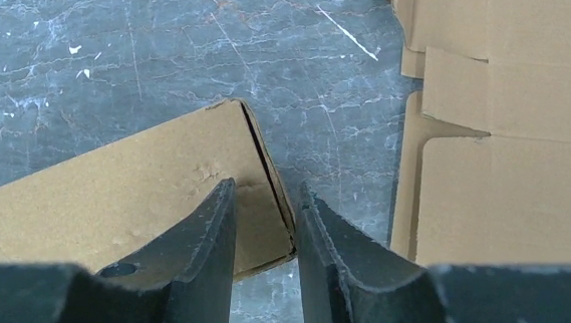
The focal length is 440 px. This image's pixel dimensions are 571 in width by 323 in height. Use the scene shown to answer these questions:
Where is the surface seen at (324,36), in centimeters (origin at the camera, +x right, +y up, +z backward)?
(3.2, 10.2, -35.1)

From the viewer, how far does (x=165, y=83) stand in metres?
0.351

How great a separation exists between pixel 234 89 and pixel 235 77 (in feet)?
0.034

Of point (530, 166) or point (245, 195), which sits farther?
point (530, 166)

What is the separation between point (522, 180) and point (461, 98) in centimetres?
7.3

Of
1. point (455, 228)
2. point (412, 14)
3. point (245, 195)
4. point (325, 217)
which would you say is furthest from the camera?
point (412, 14)

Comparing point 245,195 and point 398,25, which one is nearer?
point 245,195

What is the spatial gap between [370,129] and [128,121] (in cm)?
19.4

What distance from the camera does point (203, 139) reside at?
0.525ft

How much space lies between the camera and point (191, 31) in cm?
35.7

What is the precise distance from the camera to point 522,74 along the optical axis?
13.15 inches

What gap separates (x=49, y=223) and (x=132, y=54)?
23.4 centimetres

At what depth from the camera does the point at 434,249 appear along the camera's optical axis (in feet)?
0.999

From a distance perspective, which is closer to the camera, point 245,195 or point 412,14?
point 245,195

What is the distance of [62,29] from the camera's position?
363 millimetres

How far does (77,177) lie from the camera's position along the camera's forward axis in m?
0.158

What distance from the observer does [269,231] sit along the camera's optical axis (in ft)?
0.508

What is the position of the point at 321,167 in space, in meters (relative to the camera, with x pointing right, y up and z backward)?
(0.027, -0.004, -0.336)

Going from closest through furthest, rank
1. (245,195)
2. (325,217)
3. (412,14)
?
(325,217) < (245,195) < (412,14)

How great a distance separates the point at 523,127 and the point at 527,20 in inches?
3.45

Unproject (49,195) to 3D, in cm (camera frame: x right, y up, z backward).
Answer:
(-8.7, -1.2, -15.8)

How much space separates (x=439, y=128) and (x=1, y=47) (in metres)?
0.372

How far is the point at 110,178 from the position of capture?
0.518ft
